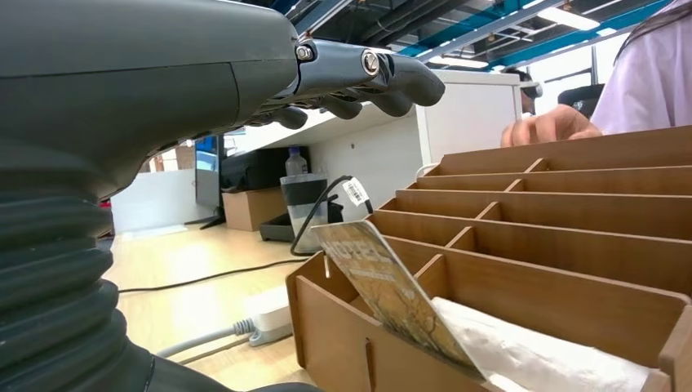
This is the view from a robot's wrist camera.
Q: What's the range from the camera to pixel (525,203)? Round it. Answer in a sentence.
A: In camera coordinates, pixel (525,203) has a depth of 0.20 meters.
